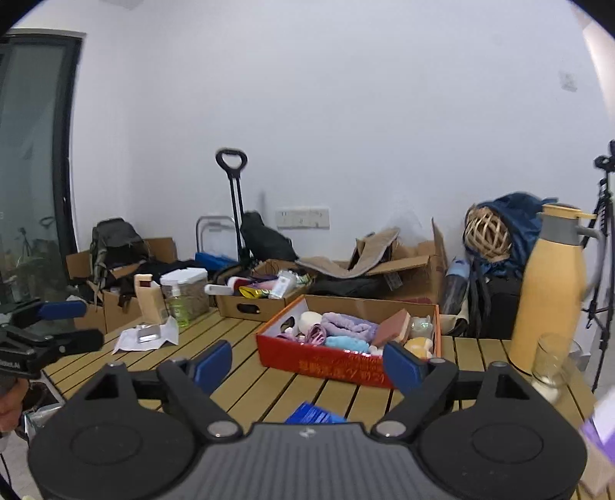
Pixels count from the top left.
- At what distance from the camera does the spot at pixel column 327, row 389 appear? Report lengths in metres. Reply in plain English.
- It's roughly 0.463 meters from the lens.
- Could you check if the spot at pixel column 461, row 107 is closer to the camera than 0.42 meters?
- nope
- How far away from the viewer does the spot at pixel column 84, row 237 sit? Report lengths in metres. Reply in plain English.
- Its depth is about 1.479 meters.
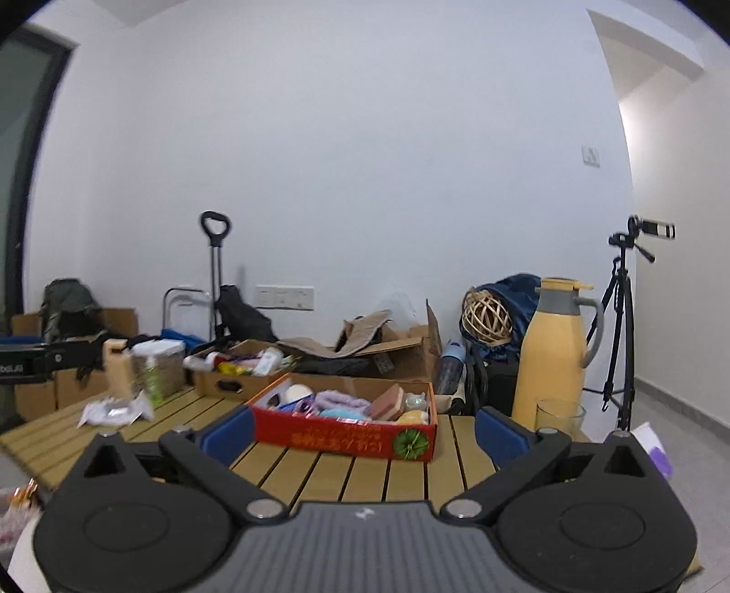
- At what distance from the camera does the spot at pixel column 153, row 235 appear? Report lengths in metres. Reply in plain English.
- It's roughly 1.384 meters from the lens.
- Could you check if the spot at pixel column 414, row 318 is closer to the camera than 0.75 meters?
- nope
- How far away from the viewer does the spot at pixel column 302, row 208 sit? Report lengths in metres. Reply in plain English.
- Its depth is about 1.284 meters.
